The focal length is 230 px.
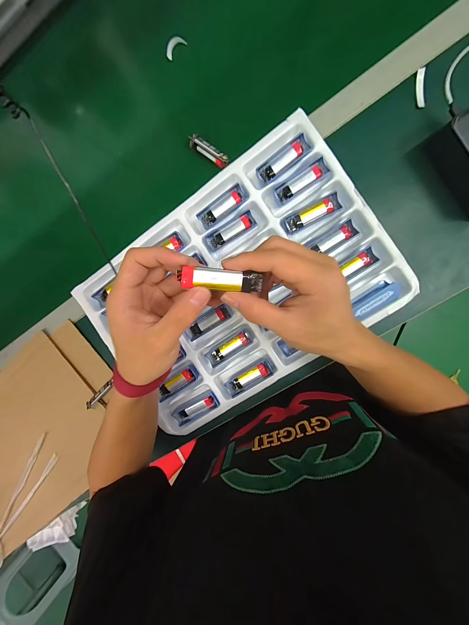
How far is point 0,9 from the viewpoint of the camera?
35.1 cm

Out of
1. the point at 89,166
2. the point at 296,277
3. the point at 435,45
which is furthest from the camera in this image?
the point at 89,166

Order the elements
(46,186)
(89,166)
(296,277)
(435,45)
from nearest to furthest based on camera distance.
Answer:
1. (296,277)
2. (435,45)
3. (46,186)
4. (89,166)

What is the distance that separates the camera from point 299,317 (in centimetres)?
17.3

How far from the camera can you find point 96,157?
72.4 centimetres

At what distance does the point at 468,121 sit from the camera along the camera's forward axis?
26.5cm

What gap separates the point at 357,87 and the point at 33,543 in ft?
5.946

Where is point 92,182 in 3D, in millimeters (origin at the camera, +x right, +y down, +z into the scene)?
(-476, -436, 761)

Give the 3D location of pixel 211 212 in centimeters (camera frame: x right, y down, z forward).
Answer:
(-3.6, -15.5, 35.2)

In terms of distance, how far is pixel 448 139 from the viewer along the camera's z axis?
0.298 metres

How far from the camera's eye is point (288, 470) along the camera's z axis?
227 mm

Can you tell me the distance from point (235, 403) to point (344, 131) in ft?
1.472

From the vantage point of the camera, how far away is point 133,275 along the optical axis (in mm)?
179

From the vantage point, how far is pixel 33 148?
0.564m

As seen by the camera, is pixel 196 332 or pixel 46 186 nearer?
pixel 196 332

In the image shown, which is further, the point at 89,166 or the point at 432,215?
the point at 89,166

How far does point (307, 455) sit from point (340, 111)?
0.456 metres

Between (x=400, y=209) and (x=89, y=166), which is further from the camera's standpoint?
(x=89, y=166)

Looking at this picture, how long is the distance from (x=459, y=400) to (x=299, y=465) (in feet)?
0.661

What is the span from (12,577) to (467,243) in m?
1.975

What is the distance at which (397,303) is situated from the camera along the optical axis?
1.056 feet

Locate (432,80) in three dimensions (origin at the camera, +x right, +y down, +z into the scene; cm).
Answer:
(26.7, -31.2, 30.5)

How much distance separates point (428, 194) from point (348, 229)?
125mm
